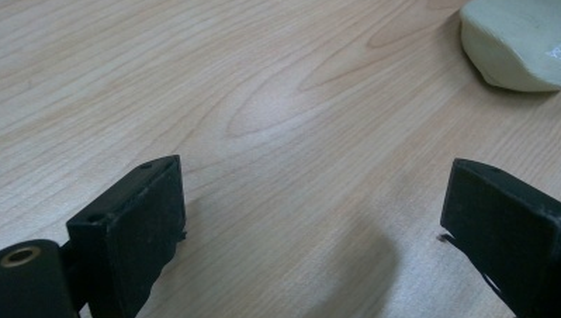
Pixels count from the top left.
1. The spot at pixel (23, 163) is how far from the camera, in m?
I'd say 0.10 meters.
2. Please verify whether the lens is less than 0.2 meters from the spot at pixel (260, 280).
Yes
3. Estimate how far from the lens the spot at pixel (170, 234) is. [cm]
Looks like 8 centimeters.
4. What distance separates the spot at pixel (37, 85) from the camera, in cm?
That's 12 centimeters.
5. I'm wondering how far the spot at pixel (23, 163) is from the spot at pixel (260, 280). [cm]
Just about 9 centimeters.
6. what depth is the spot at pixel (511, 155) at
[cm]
Close to 14 centimeters.
